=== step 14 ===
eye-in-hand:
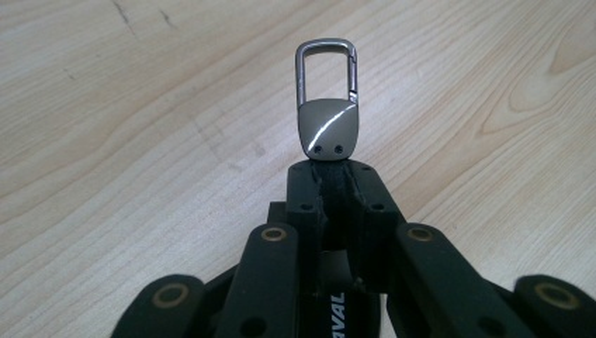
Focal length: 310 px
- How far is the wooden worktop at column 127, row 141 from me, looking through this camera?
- 16.4 centimeters
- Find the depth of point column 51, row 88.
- 16.7 centimeters
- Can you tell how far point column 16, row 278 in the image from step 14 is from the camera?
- 14.5 centimeters
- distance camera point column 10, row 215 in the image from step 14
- 15.0 centimeters
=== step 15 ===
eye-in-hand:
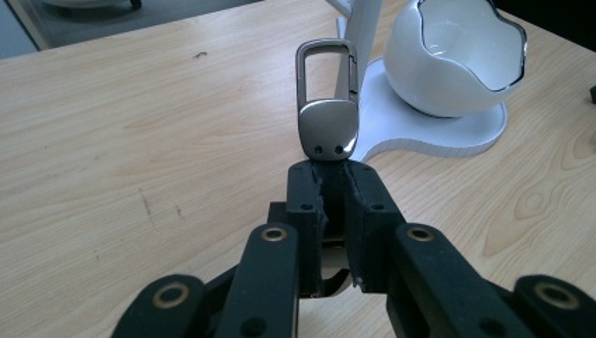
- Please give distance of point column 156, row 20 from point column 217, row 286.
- 191.4 centimeters
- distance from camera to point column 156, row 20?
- 162.7 centimeters
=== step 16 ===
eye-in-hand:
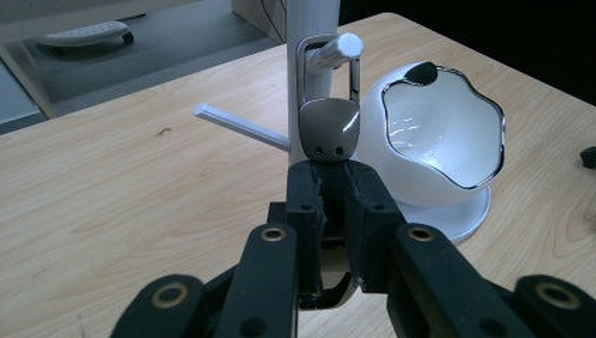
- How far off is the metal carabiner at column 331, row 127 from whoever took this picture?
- 11.2 centimeters
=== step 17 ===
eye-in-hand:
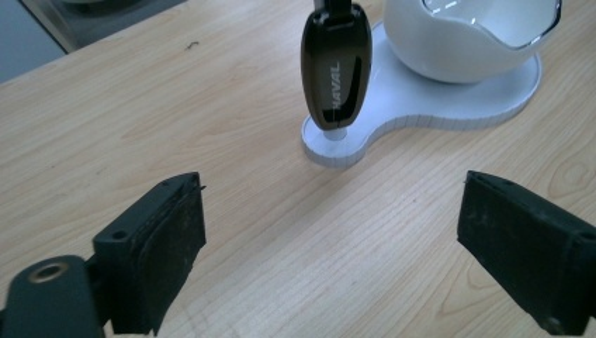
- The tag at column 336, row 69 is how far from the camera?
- 17.3 centimeters
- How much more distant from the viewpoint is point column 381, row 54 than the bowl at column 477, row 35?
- 9.6 centimeters
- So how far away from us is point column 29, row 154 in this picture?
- 30.0 centimeters
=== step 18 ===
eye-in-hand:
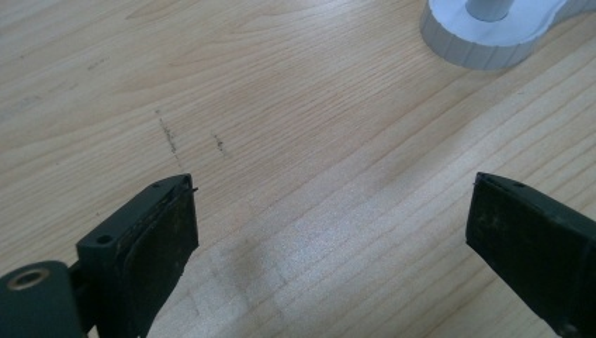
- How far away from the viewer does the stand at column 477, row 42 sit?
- 14.2 centimeters
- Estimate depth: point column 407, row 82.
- 15.4 centimeters
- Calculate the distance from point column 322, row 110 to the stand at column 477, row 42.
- 7.9 centimeters
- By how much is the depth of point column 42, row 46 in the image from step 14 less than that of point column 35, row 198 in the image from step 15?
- 7.3 centimeters
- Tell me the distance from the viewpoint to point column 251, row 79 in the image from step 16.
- 45.1 centimeters
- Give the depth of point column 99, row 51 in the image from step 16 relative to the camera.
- 164.6 centimeters
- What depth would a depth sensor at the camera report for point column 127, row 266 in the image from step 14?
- 15.0 centimeters
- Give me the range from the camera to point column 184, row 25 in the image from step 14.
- 18.3 centimeters
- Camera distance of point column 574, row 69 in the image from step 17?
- 29.7 centimeters
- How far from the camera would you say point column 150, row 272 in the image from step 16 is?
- 25.5 centimeters
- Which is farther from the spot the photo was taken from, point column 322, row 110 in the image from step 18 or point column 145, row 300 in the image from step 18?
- point column 322, row 110 in the image from step 18
